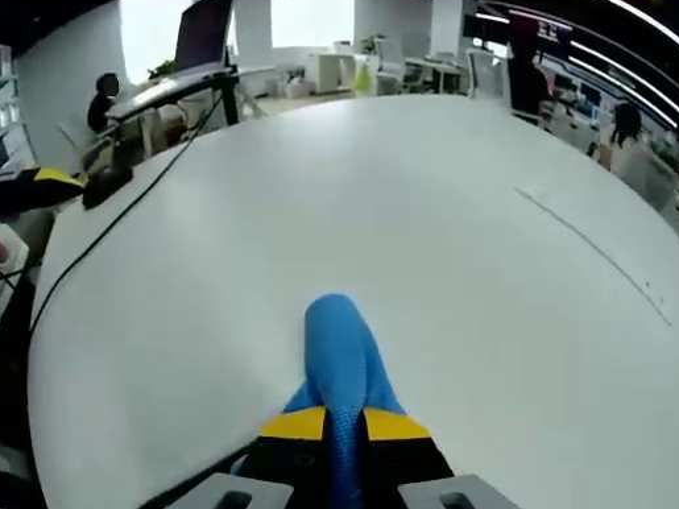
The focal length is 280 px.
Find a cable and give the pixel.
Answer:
(118, 219)

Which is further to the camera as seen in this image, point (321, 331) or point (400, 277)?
point (400, 277)

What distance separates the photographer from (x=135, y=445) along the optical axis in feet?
0.320

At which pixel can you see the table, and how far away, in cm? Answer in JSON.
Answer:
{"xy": [447, 252], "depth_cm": 21.1}

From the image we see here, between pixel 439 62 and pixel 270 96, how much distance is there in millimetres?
2724

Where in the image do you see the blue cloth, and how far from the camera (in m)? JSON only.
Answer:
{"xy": [340, 344], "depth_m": 0.121}

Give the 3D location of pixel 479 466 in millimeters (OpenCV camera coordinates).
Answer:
(74, 105, 98)

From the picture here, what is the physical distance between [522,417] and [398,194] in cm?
22.4

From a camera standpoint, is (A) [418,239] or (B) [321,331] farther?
(A) [418,239]

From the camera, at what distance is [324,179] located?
11.49 inches

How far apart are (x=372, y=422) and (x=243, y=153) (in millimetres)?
373

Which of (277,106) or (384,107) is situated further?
(277,106)

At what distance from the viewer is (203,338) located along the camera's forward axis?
0.154m

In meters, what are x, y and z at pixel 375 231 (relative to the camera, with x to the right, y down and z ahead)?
(0.029, -0.019, 0.228)

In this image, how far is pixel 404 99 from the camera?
64.3cm

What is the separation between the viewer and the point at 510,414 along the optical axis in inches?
4.59

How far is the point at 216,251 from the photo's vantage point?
21.2 cm

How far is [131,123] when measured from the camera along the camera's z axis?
152.3cm

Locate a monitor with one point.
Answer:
(205, 25)

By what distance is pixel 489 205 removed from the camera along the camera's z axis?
0.878 ft

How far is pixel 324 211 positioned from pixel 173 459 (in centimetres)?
22.2
